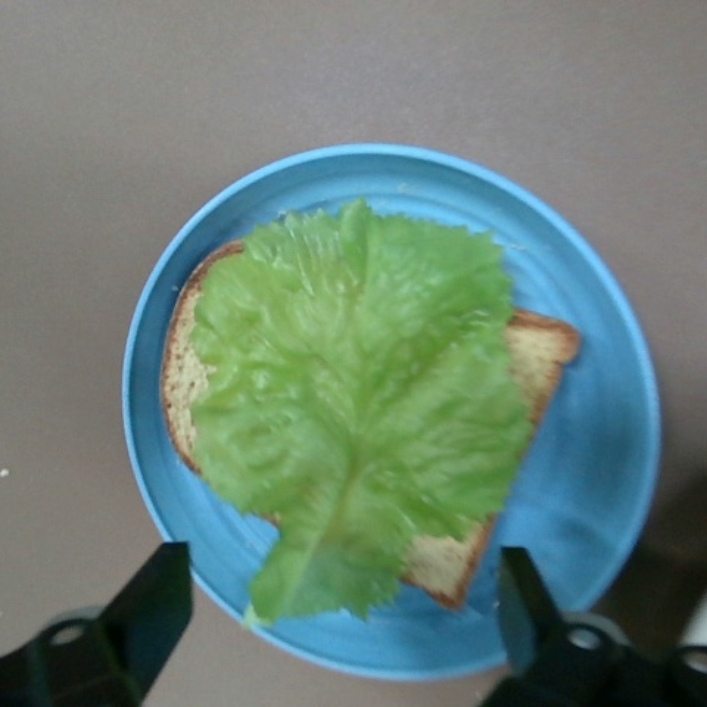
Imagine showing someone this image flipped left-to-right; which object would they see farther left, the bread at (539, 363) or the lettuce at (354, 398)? The bread
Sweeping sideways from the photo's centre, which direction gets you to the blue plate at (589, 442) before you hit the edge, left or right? Right
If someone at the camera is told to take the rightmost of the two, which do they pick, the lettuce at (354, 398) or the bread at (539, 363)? The bread
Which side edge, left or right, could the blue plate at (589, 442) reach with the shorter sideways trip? Right
